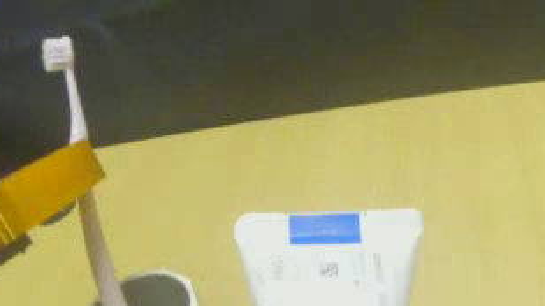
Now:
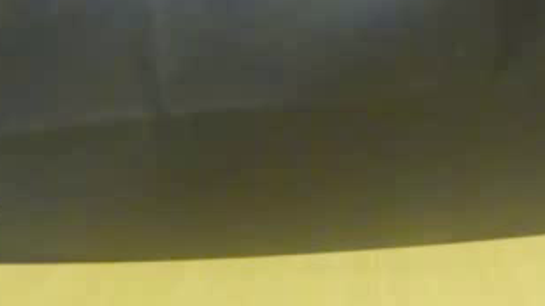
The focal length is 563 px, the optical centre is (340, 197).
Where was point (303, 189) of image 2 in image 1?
[452, 34]
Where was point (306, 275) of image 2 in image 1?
[465, 116]
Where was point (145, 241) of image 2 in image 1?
[292, 102]
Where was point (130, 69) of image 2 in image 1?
out of view
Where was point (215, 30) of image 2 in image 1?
out of view
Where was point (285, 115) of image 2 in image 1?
out of view
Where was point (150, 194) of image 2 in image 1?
[295, 54]
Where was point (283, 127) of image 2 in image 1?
out of view
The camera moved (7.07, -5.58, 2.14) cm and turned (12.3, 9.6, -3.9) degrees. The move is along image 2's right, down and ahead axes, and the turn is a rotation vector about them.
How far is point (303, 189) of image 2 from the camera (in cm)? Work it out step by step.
In image 1: (452, 34)
Lens distortion: too large to triangulate
Depth ≈ 61.4 cm
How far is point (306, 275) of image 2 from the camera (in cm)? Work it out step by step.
In image 1: (465, 116)
Lens distortion: too large to triangulate
Depth ≈ 58.9 cm
